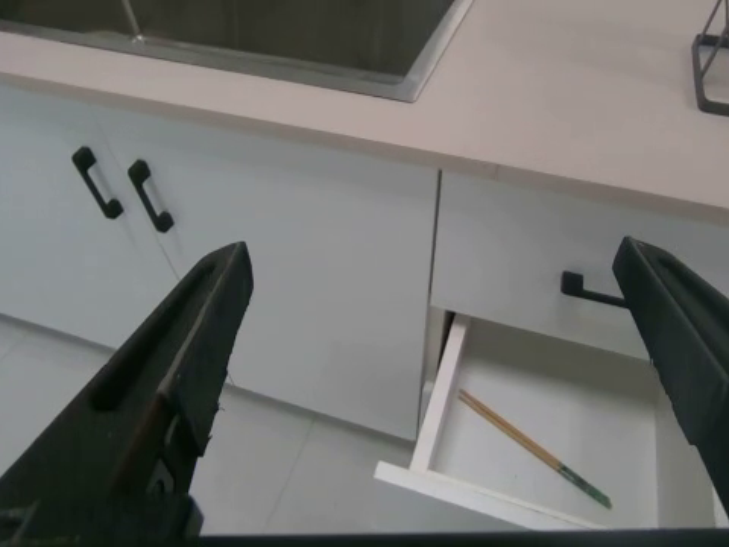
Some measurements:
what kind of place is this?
It's a kitchen with a sink set in a light countertop above white cabinets.
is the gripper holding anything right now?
No, the jaws are open with nothing held between them.
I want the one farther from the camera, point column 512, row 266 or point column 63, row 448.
Point column 512, row 266
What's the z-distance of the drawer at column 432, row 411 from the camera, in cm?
55.7 cm
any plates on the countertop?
no, none in view
